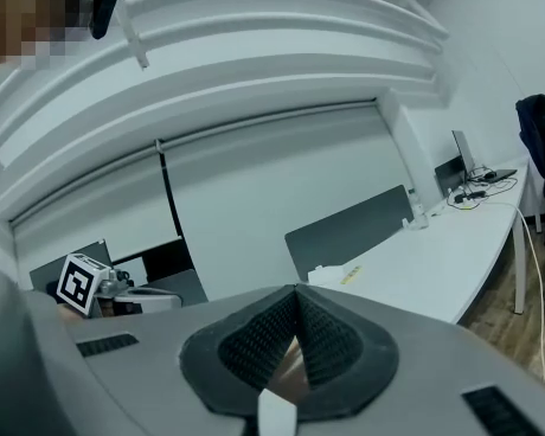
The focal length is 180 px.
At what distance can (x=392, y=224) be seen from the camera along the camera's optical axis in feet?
2.92

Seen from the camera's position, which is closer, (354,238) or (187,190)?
(354,238)

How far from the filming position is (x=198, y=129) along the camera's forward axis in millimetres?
1053

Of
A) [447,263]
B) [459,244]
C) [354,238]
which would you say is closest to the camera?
[447,263]

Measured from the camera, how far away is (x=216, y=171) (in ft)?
3.49

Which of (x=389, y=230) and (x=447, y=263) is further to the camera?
(x=389, y=230)

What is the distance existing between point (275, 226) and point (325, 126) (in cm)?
83.0

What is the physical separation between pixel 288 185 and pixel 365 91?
3.410 ft

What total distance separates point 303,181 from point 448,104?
202.7 cm

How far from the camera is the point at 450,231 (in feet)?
1.84

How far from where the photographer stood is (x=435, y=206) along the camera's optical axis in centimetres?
93.0

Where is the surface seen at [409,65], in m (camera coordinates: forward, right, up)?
(1.047, 1.288, 1.452)

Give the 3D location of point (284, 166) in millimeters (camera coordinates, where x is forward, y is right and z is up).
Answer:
(1118, 77, 332)

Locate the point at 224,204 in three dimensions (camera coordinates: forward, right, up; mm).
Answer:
(1056, -285, 78)

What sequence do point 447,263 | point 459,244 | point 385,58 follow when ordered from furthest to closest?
point 385,58 → point 459,244 → point 447,263

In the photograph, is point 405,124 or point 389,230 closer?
point 389,230

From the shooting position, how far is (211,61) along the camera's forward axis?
0.80 meters

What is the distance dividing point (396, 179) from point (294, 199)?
895 mm

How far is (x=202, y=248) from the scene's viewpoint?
102.3 centimetres

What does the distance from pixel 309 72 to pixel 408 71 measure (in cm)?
117.8

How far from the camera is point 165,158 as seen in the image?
1033 mm

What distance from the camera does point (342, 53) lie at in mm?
917

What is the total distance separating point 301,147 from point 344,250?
0.73m
